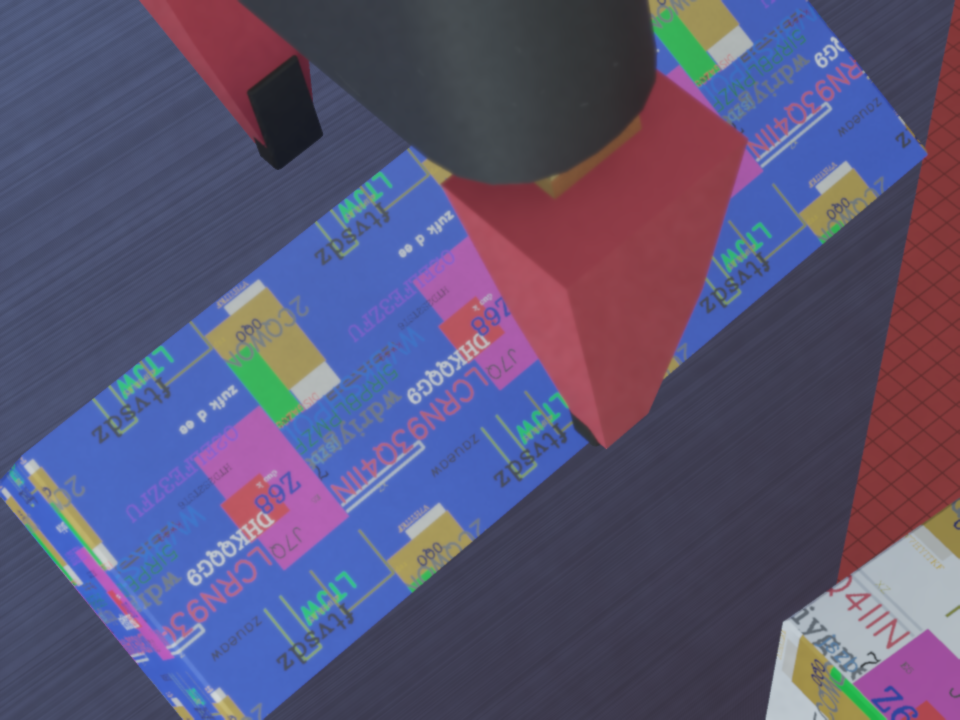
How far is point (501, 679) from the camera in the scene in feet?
4.635

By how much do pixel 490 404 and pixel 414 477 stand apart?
21 mm

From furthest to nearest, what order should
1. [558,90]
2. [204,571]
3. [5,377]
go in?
[5,377] → [204,571] → [558,90]

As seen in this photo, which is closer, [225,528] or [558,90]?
[558,90]

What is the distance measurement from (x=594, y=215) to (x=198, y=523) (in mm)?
122

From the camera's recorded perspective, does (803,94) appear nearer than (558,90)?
No

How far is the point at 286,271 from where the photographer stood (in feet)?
1.868

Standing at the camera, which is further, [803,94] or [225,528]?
[803,94]

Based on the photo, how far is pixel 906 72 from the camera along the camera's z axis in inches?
51.06

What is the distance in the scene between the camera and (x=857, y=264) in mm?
1396

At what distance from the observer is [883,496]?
193.2 cm

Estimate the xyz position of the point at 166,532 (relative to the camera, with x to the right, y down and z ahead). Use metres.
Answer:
(-0.060, 0.033, 0.557)

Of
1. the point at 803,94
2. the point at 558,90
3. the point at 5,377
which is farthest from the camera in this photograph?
the point at 5,377

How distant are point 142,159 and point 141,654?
35.7cm

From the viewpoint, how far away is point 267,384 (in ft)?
1.856

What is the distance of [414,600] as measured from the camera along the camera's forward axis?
1286 mm

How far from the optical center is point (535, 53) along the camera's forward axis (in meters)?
0.447

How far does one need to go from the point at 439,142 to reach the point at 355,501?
11.7 cm

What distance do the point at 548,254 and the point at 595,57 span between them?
0.037 meters

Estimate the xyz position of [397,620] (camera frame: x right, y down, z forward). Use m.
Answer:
(-0.037, 0.116, 1.287)

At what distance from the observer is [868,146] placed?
602mm

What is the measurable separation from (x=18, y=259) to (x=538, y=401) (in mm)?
379

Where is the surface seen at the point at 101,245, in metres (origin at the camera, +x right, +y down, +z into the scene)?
(-0.124, -0.038, 0.948)
